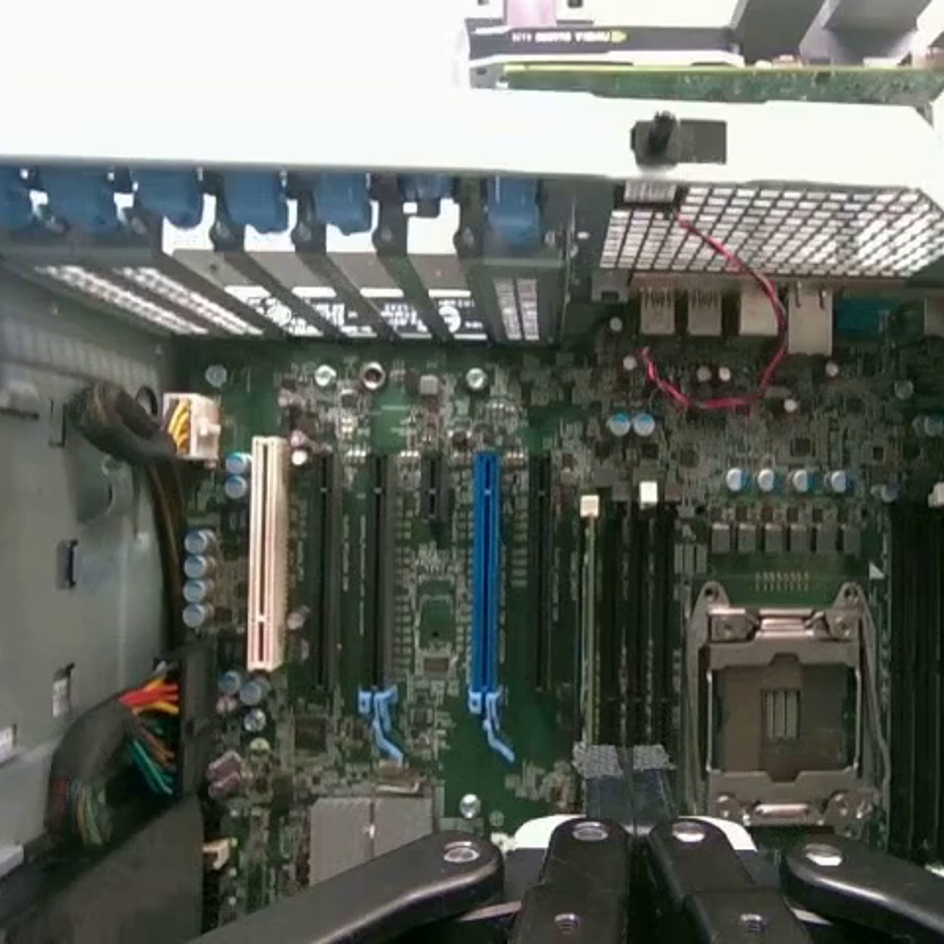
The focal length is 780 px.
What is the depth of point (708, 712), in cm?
30.0
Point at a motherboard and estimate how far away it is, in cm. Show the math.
Position in the image: (549, 581)
Endpoints: (197, 633), (892, 571)
Apparent size = √((892 − 197)² + (633 − 571)²) = 698 px
Real size ≈ 27.3 cm
Depth = focal length × real size ÷ apparent size = 780 × 27.3 ÷ 698 = 30.5 cm
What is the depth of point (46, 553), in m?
0.227
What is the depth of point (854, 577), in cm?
30.9
